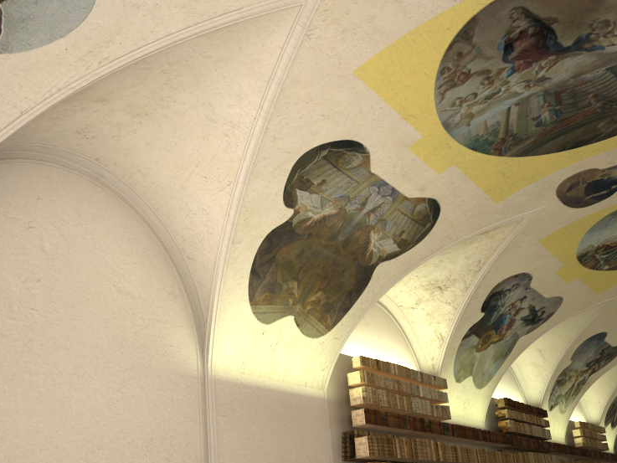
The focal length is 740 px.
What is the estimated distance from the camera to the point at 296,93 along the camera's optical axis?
9.55 metres

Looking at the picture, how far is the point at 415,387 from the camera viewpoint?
1519 centimetres

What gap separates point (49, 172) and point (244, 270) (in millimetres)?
3039

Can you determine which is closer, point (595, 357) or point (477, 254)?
point (477, 254)

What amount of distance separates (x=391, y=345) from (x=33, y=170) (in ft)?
30.4

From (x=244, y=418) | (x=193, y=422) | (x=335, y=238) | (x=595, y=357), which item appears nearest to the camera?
(x=193, y=422)

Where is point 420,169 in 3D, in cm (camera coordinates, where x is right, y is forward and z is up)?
(181, 1195, 100)

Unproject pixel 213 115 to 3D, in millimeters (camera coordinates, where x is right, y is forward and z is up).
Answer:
(-1206, 9602, 1472)

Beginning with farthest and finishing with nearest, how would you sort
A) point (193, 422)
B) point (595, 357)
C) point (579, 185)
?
point (595, 357), point (579, 185), point (193, 422)

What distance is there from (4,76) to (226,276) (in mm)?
4347

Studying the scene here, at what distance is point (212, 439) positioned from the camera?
10.4 meters

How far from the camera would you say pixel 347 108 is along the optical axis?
33.3ft

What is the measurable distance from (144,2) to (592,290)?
15466 mm

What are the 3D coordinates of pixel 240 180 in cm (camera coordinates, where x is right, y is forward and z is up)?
(-91, 1014, 68)

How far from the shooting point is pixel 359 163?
1117 centimetres

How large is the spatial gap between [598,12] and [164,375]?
24.2 ft

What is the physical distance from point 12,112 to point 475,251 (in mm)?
10126

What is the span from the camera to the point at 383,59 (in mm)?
9597

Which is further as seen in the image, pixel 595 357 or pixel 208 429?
pixel 595 357

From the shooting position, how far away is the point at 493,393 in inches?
777

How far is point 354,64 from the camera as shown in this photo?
952cm

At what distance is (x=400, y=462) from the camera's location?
14986mm
